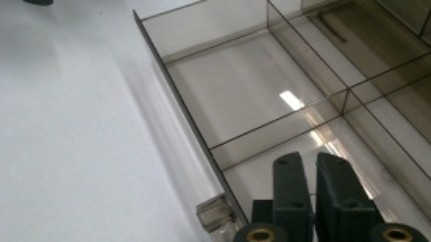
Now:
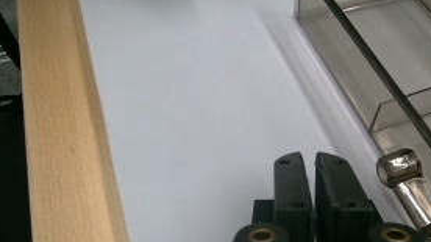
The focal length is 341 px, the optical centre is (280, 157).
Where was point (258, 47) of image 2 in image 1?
[115, 99]
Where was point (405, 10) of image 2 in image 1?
[261, 46]
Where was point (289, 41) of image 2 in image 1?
[146, 89]
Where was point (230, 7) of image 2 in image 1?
[91, 59]
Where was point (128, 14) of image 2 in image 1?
out of view
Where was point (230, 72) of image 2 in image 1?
[84, 128]
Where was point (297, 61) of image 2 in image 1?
[151, 109]
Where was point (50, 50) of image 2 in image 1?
out of view
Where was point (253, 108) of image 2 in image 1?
[103, 162]
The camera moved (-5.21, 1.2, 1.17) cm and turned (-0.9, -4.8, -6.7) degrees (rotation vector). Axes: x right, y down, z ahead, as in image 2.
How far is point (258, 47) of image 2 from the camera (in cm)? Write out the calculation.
In image 1: (115, 99)
Lens distortion: small
Corrected for the turn = (115, 99) rotated by (0.9, 4.8, 6.7) degrees = (156, 79)
Disparity in x = 156 - 258 = -102 px
Pixels from centre = 156 - 280 = -124 px
Depth = (focal length * move right - pixels from centre * move ahead) / disparity = (341 * (-5.21) - (-124) * 1.17) / (-102) = (-1776.61 - (-145.08)) / (-102) = -1631.53 / (-102) = 16.0 cm
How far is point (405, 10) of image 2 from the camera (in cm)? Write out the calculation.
In image 1: (261, 46)
Lens distortion: small
Corrected for the turn = (261, 46) rotated by (0.9, 4.8, 6.7) degrees = (303, 40)
Disparity in x = 303 - 405 = -102 px
Pixels from centre = 303 - 280 = 23 px
Depth = (focal length * move right - pixels from centre * move ahead) / disparity = (341 * (-5.21) - 23 * 1.17) / (-102) = (-1776.61 - 26.91) / (-102) = -1803.52 / (-102) = 17.7 cm
